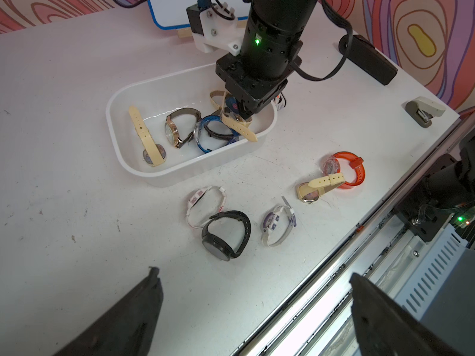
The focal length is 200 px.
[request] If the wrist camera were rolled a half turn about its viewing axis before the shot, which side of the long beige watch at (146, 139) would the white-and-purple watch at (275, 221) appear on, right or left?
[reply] Left
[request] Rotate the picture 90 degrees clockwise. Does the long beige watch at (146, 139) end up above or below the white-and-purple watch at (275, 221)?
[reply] Above
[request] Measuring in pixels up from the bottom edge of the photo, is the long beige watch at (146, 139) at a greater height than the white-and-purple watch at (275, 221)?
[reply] Yes
